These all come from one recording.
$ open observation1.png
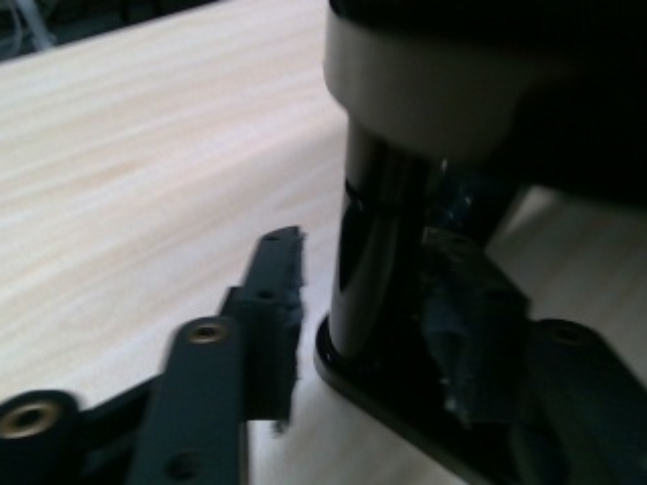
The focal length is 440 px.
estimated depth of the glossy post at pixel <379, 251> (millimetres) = 81
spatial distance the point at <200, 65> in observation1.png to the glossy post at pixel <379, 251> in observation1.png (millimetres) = 198
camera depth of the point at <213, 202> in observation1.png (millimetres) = 175
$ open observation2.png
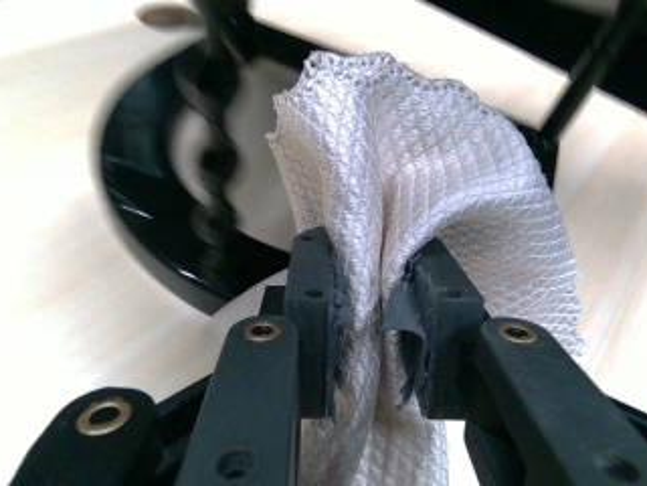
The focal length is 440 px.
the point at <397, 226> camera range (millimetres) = 98
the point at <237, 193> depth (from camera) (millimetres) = 242
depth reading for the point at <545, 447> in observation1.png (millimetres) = 66
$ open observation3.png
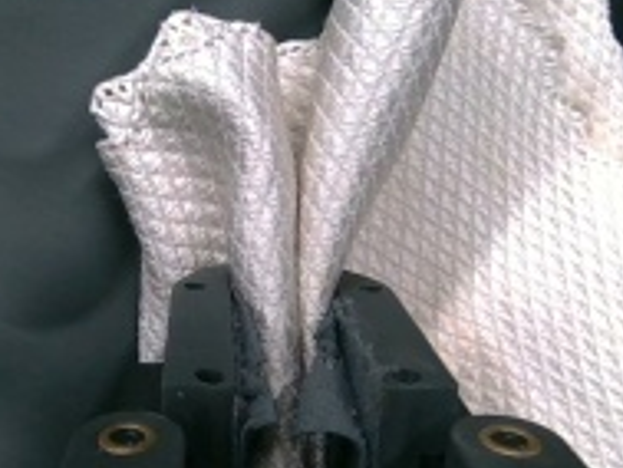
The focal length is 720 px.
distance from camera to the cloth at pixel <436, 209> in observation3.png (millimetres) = 162
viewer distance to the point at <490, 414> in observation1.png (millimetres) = 79
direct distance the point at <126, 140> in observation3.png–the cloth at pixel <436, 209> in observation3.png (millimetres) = 75
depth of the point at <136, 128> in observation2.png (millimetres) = 252
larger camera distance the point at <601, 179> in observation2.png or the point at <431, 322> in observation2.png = point at <601, 179> in observation2.png
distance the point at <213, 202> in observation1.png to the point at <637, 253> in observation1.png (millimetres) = 164
